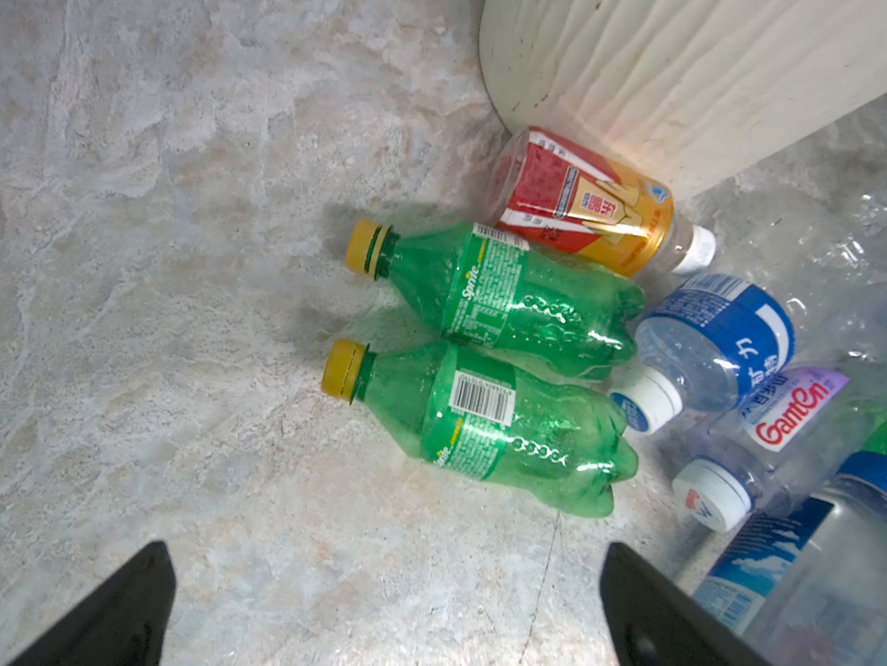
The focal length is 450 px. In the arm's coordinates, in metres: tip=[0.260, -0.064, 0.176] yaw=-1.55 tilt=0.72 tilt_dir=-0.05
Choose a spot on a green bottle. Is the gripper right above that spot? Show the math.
Green bottle: at (472, 416)
Where the gripper would land: (362, 478)
Error right in the picture ≈ 0.050 m
Error up in the picture ≈ 0.031 m
Picture right, in the arm's axes = (cos(yaw), sin(yaw)) = (cos(-1.55), sin(-1.55)) = (0.021, -1.000)
Picture up, in the arm's axes = (-sin(yaw), cos(yaw)) = (1.000, 0.021)
Move = error right × picture right + error up × picture up = 0.050 × (0.021, -1.000) + 0.031 × (1.000, 0.021) = (0.032, -0.049) m
New position = tip + move = (0.260, -0.064) + (0.032, -0.049) = (0.292, -0.113) m
Distance to move = √(0.032² + (-0.049)²) = 0.059 m
Lined up (within 0.02 m)? 0.059 ≥ 0.02, so no
